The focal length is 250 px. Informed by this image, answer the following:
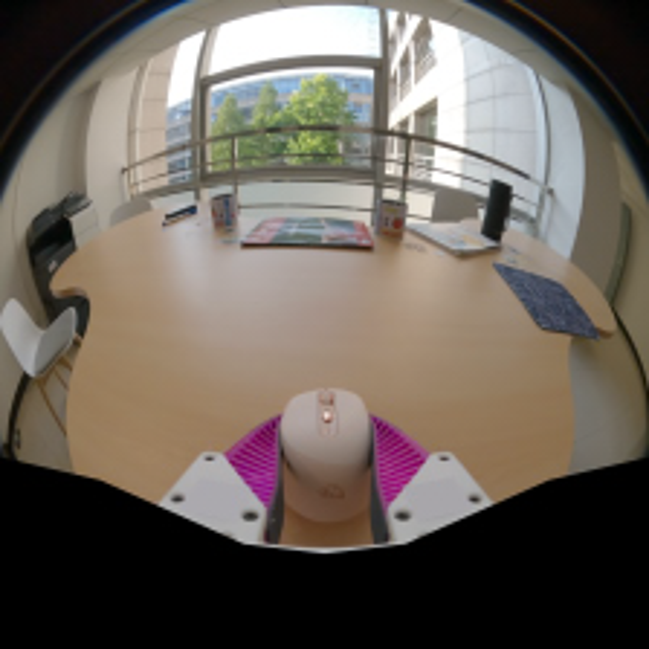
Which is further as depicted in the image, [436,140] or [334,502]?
[436,140]

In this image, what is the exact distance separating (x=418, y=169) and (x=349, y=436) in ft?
6.725

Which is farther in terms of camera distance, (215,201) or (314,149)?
(314,149)

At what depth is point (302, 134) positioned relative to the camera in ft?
4.846

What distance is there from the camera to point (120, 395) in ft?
0.660

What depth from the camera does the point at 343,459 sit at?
107mm

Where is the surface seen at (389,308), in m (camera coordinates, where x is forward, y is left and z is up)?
(0.339, -0.089, 0.021)

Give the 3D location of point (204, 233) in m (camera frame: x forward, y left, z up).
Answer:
(0.586, 0.319, 0.239)

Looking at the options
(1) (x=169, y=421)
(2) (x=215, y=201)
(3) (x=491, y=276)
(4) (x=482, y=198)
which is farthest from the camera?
(4) (x=482, y=198)

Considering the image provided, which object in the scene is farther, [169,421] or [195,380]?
[195,380]

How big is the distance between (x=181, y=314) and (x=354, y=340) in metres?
0.240

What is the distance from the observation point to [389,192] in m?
1.697

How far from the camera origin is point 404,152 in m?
1.460

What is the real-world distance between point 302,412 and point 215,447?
0.114 metres

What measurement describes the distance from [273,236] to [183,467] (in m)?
0.483

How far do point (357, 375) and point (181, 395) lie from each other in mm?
180

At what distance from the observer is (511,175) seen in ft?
4.611

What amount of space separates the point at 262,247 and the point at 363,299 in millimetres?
263

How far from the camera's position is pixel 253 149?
5.139ft

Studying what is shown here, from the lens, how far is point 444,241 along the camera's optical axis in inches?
21.45

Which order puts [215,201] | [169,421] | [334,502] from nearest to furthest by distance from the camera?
[334,502] → [169,421] → [215,201]

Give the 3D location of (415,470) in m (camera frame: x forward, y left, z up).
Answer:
(0.085, -0.037, -0.059)

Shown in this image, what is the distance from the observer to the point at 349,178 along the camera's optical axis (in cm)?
168.1
